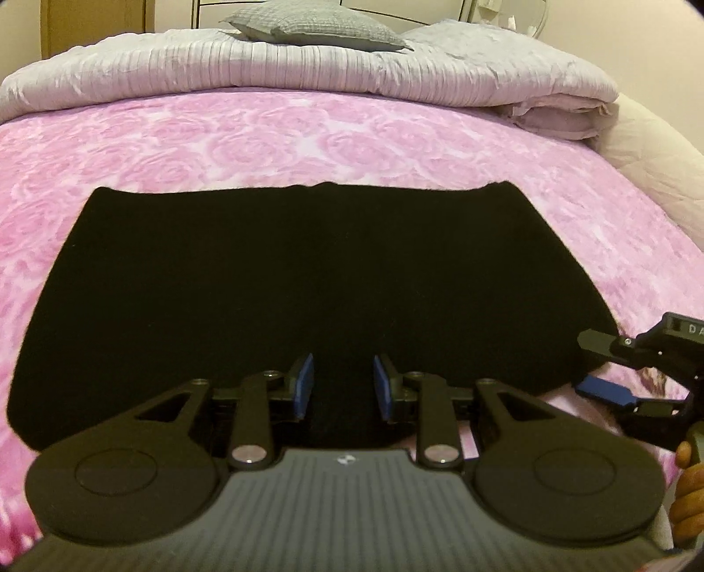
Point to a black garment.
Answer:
[308, 272]

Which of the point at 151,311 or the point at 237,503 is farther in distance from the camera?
the point at 151,311

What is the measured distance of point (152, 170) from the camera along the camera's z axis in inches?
13.61

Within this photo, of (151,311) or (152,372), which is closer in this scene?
(152,372)

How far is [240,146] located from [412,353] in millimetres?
373

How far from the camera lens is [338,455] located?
63mm

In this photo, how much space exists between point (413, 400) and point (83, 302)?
18.8 centimetres

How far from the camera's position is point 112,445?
0.053 m

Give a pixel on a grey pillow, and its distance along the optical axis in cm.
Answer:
[317, 27], 59.7 cm

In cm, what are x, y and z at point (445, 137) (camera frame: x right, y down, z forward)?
(19.0, -27.6, 56.4)

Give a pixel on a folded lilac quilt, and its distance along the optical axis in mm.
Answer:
(308, 75), 609 mm

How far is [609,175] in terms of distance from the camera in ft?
2.329

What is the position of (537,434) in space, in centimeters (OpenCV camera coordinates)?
(4.4, 3.5, 6.0)

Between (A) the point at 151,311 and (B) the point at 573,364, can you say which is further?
(B) the point at 573,364

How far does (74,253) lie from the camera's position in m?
0.178

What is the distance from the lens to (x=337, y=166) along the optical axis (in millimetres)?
411

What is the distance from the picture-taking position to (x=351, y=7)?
1.535 m

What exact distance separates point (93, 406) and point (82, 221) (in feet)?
0.532

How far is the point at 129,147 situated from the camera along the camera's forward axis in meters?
0.382

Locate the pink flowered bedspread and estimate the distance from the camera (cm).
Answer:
(264, 136), 44.3 cm

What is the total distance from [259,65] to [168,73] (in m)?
0.202
